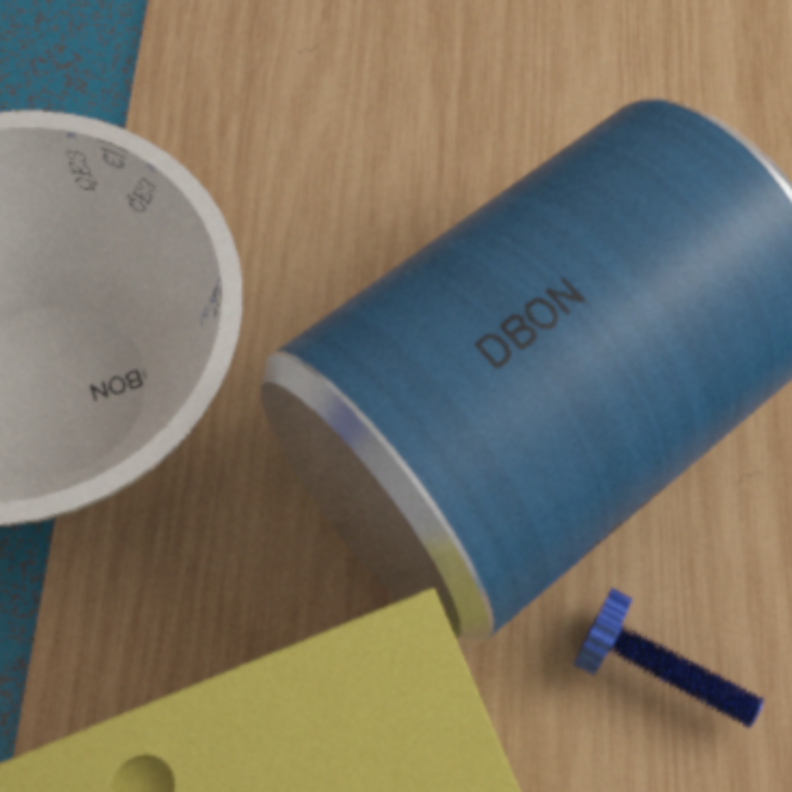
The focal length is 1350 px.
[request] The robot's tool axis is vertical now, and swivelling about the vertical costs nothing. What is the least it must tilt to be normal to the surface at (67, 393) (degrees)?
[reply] 0 degrees.
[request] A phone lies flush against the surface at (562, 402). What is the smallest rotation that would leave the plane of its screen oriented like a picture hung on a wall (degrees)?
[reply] 65 degrees.
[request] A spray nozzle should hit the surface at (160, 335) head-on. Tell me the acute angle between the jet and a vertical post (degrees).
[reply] 60 degrees.
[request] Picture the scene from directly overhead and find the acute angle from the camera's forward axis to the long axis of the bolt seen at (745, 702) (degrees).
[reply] 65 degrees.
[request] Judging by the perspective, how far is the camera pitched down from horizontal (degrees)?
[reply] 67 degrees.
